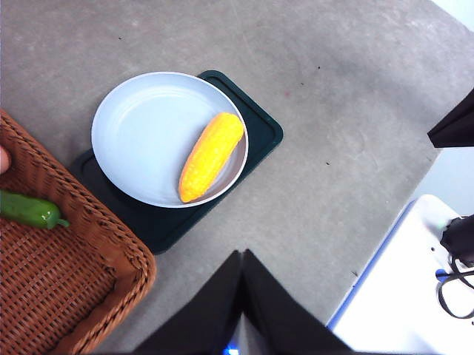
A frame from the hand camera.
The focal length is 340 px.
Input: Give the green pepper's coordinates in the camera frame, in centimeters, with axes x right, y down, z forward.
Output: (-22.2, 3.5, 35.7)
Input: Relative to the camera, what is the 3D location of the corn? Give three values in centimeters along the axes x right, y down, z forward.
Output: (-2.6, -6.0, 45.2)
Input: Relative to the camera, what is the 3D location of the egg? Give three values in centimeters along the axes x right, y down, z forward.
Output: (-26.7, -2.1, 38.1)
